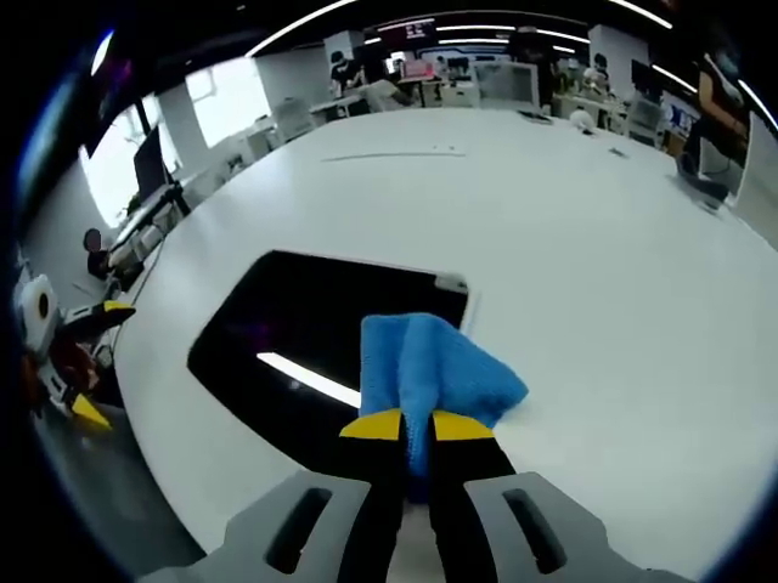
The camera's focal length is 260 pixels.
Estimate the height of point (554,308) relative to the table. 0 mm.
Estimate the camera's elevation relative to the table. 143 mm.
